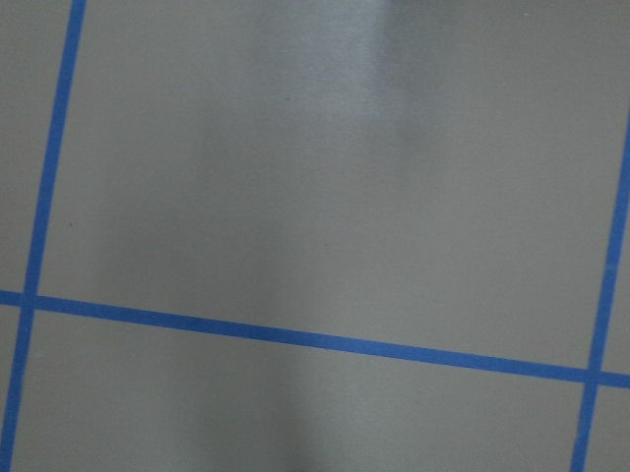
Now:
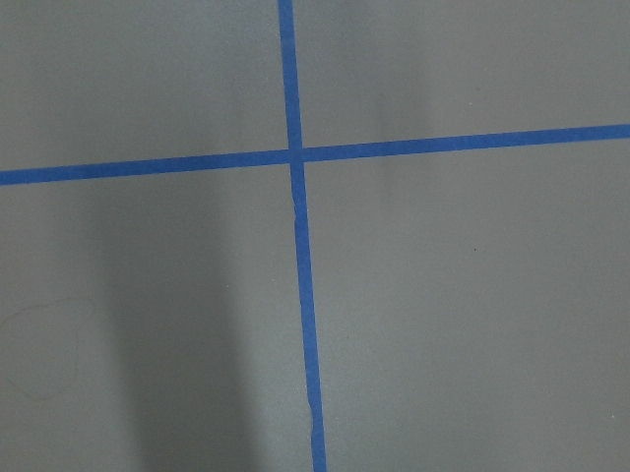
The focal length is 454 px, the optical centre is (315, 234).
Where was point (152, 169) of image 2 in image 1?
[438, 358]
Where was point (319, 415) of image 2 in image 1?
out of view
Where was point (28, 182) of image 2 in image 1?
[316, 345]
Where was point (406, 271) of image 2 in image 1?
out of view
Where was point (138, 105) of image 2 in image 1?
[440, 294]
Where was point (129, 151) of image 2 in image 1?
[421, 337]
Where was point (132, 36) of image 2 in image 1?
[450, 229]
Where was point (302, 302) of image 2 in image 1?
out of view
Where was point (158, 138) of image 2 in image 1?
[452, 329]
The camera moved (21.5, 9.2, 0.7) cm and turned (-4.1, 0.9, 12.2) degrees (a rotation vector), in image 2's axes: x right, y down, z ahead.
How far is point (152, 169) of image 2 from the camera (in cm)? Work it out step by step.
In image 1: (438, 358)
Lens distortion: small
Corrected for the turn = (438, 358) rotated by (4.1, -0.9, -12.2) degrees = (448, 296)
Shift in x = 448 − 152 = 296 px
Pixels from centre = 448 − 315 = 133 px
Depth = (focal length × move right − pixels from centre × move ahead) ÷ shift = (454 × 21.5 − 133 × 0.7) ÷ 296 = (9761 − 93.1) ÷ 296 = 9667.9 ÷ 296 = 32.7 cm
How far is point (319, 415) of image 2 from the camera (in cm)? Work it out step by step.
In image 1: out of view, so can't triangulate
Depth by eye ≈ 34.3 cm
